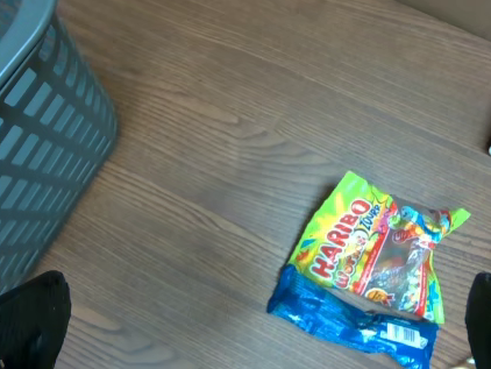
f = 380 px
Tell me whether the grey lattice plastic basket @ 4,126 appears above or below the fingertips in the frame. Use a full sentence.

In the frame, the grey lattice plastic basket @ 4,126 is above the fingertips.

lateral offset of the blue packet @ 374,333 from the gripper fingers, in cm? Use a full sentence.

Centering the tool tip on the blue packet @ 374,333 calls for a sideways translation of 11.9 cm right.

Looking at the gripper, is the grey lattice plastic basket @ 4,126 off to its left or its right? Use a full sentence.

The grey lattice plastic basket @ 4,126 is positioned to the gripper's left.

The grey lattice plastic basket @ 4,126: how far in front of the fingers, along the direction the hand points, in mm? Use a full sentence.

The fingertips would draw level with the grey lattice plastic basket @ 4,126 after a forward move of 155 mm.

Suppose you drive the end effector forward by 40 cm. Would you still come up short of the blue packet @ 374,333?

no

